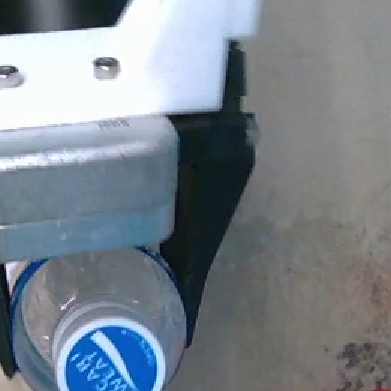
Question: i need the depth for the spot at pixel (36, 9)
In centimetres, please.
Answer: 16.5 cm

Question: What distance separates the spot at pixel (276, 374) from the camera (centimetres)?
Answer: 37.2 cm

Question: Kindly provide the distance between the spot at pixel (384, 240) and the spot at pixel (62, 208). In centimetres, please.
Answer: 36.9 cm

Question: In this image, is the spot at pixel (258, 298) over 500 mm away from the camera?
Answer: no

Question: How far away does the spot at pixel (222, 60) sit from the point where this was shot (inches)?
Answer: 4.5 in

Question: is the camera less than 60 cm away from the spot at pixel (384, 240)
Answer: yes

